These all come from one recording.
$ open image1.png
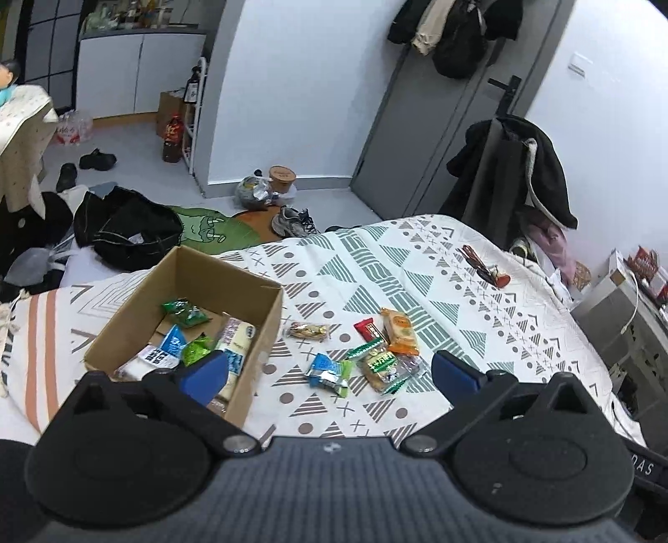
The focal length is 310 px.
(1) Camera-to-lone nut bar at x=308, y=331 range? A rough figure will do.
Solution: 43 cm.
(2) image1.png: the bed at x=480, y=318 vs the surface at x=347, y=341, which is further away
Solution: The bed at x=480, y=318.
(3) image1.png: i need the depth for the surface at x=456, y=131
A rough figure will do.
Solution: 125 cm.
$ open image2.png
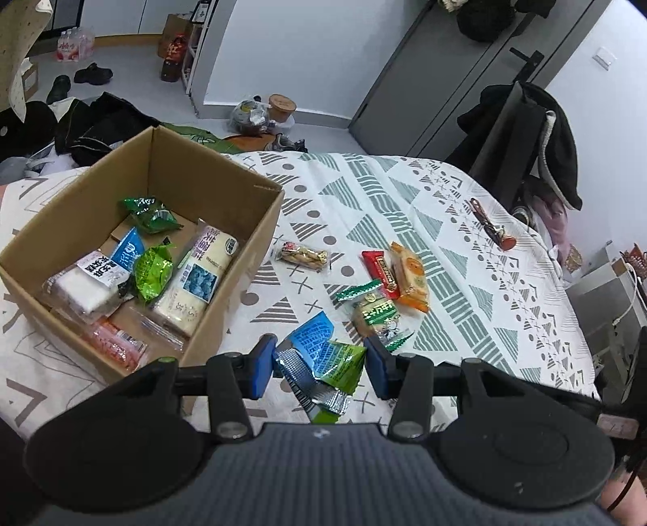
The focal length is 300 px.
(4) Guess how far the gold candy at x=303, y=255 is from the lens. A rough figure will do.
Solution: 33 cm.
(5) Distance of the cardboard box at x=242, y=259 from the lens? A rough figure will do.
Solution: 20 cm.
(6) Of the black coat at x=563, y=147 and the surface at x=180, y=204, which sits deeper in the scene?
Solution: The black coat at x=563, y=147.
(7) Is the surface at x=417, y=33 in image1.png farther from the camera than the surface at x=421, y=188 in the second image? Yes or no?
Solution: Yes.
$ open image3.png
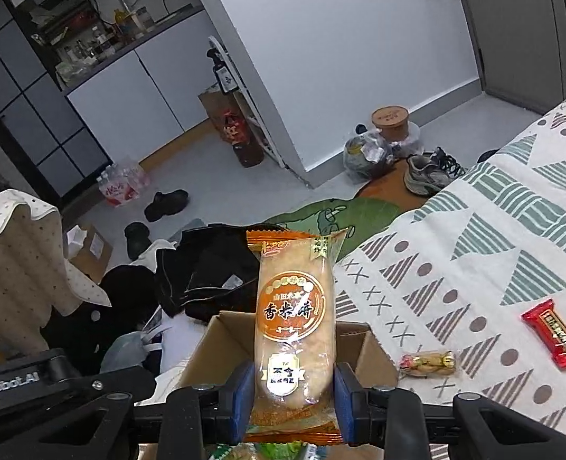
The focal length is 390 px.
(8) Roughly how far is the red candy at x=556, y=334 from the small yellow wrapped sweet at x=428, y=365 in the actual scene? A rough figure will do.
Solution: 12 cm.
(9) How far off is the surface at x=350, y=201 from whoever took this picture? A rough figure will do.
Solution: 130 cm.
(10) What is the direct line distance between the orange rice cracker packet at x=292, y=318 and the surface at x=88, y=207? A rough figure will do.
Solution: 269 cm.
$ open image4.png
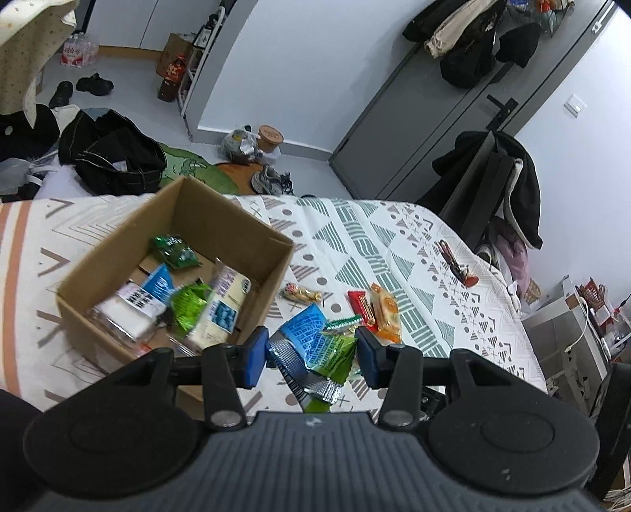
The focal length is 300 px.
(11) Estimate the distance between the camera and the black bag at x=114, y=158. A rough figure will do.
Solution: 66 cm.
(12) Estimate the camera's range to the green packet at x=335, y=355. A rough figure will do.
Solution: 14 cm.
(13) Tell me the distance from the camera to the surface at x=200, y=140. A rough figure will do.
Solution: 126 cm.
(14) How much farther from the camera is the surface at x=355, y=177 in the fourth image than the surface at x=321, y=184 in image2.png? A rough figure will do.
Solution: 126 cm.
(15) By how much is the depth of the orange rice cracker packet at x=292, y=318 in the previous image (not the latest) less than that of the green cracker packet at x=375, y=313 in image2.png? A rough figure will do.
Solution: 17 cm.
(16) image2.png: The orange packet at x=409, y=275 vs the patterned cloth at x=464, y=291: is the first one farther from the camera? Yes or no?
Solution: No.
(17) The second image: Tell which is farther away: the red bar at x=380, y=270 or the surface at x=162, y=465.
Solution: The red bar at x=380, y=270.
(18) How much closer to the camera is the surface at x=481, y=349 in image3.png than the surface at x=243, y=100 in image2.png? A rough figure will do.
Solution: 91 cm.
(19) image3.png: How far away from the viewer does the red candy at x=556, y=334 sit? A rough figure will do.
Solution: 27 cm.
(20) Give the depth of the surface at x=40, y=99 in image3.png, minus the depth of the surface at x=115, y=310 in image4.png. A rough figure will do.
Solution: 211 cm.
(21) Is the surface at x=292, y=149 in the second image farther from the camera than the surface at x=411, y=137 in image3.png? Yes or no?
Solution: No.
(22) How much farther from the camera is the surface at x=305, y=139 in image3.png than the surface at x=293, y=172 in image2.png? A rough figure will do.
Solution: 97 cm.
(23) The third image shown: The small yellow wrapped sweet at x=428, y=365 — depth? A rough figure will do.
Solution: 31 cm.
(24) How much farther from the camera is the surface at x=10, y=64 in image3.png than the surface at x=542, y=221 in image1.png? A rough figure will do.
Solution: 127 cm.
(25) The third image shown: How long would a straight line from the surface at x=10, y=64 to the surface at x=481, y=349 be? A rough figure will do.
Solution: 306 cm.
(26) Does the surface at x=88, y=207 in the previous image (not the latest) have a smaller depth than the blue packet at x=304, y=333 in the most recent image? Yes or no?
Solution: No.
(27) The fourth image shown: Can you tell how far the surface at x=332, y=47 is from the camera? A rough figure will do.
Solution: 112 cm.
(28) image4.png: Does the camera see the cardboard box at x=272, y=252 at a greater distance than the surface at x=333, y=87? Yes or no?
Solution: No.
